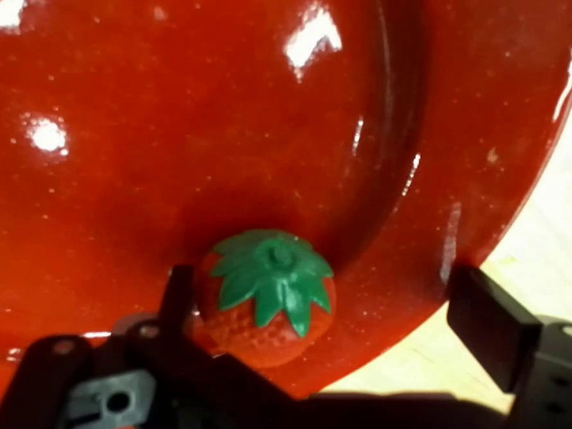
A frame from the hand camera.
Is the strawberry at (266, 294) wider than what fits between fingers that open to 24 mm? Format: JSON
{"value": true}
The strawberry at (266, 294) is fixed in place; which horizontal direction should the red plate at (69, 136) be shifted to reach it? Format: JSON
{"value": "right"}
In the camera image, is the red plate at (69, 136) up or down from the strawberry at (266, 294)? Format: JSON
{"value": "up"}
